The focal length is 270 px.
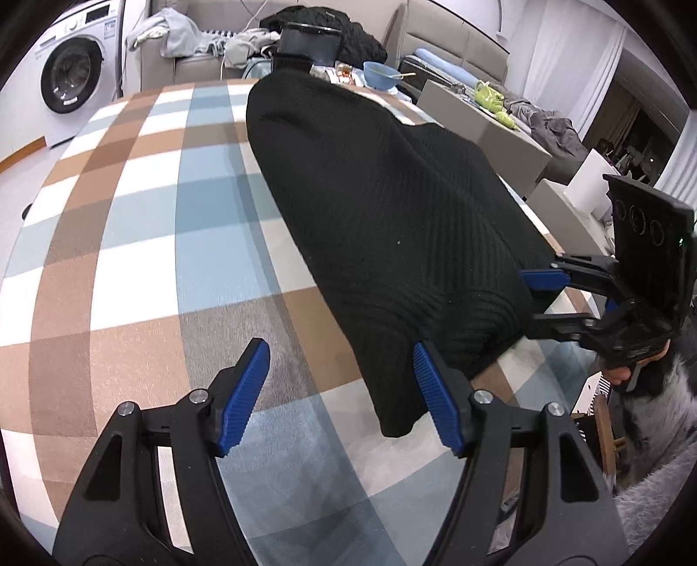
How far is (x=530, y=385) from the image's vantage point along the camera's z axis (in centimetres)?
18.8

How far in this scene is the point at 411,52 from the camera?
1.86m

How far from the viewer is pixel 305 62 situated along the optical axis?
2.786 feet

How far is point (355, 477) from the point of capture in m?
0.12

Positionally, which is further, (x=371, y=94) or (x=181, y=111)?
(x=371, y=94)

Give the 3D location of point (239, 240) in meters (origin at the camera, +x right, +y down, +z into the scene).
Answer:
(-0.081, -0.026, 0.201)

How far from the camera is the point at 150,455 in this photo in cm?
5.3

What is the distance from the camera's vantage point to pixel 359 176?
0.22 meters

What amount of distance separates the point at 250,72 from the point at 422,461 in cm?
158.2

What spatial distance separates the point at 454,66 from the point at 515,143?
6.458 feet

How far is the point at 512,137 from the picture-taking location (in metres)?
0.70

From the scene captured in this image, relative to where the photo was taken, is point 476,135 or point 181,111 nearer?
point 181,111

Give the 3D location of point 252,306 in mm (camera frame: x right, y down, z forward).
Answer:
(-59, 22, 172)

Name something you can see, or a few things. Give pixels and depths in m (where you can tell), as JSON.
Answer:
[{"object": "black box", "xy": [304, 45], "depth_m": 0.910}, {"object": "washing machine", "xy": [72, 78]}, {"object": "grey cabinet", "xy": [492, 126], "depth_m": 0.662}, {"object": "blue bowl", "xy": [382, 75], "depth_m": 0.945}, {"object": "black knitted garment", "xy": [383, 204]}, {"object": "checked tablecloth", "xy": [139, 226], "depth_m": 0.181}]

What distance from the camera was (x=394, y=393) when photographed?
0.426 ft

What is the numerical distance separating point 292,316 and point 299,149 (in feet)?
0.50

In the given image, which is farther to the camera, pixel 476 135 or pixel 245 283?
pixel 476 135

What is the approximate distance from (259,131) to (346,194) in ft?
0.42
